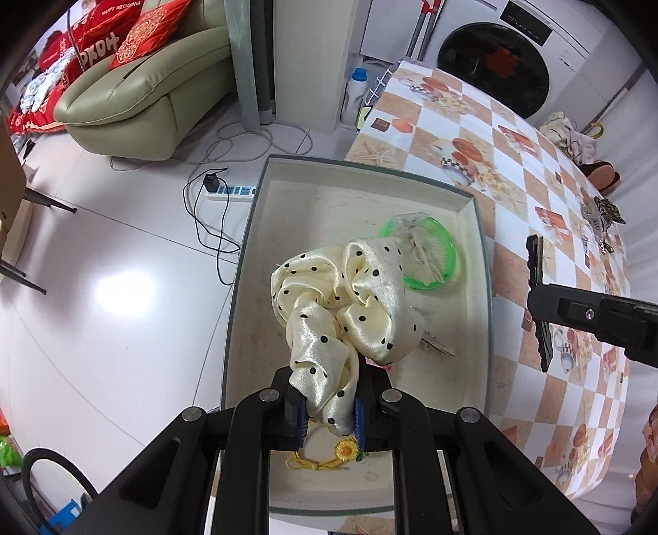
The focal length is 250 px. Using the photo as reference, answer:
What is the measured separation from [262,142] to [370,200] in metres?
0.924

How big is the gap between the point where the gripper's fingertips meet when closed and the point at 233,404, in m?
0.094

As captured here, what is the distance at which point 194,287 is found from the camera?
2.465 ft

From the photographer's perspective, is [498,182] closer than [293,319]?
No

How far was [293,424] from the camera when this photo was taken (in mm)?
70

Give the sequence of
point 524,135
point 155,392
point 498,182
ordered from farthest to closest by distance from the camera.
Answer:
point 155,392, point 524,135, point 498,182

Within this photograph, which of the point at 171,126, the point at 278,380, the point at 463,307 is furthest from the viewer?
the point at 171,126

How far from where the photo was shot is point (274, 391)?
7.9cm

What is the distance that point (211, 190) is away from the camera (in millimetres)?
805

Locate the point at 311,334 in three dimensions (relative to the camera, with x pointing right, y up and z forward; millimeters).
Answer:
(-7, -17, 82)

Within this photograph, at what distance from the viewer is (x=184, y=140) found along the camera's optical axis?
897 mm

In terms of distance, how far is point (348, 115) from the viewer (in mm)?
968

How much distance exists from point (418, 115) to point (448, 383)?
35.3cm

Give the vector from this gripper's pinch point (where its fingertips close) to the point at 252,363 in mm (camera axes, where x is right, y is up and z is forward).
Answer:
(-62, -30, 55)

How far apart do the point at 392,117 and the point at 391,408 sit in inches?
13.73

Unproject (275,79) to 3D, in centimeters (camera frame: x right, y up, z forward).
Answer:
(-22.0, 79.0, 74.5)

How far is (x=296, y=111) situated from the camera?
2.951 feet

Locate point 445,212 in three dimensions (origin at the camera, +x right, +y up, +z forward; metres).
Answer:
(0.124, 0.076, 0.252)

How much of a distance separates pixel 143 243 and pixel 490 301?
1042 millimetres

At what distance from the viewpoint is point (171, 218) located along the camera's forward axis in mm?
802

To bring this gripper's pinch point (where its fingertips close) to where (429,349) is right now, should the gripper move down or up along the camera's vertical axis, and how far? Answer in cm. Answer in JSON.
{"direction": "down", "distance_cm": 2.5}

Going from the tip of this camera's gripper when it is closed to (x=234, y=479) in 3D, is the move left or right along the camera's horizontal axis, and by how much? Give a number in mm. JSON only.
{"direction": "left", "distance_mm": 23}

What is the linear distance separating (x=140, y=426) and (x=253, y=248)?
0.907 meters

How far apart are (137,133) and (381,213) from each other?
87.7cm

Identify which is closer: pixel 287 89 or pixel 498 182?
pixel 498 182

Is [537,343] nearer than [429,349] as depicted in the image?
No

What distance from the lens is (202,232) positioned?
802 millimetres
